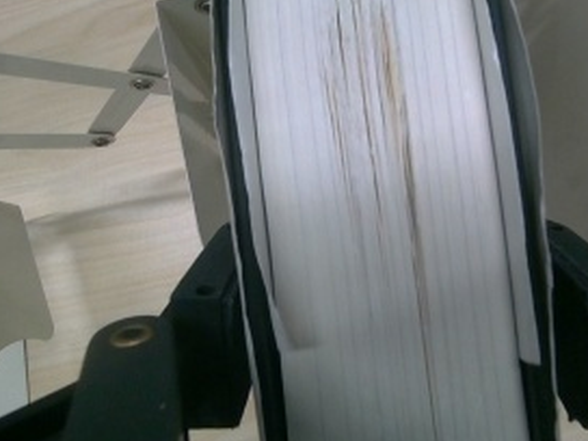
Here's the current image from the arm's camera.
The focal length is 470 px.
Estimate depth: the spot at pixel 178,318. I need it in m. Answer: 0.075 metres
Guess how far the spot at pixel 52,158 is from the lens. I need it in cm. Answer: 30.0 centimetres
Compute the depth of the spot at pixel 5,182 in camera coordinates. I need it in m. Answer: 0.301 metres
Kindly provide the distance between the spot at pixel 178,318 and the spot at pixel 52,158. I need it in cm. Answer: 26.3 centimetres
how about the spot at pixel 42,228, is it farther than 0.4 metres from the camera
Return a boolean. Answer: false
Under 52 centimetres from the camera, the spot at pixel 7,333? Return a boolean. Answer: true
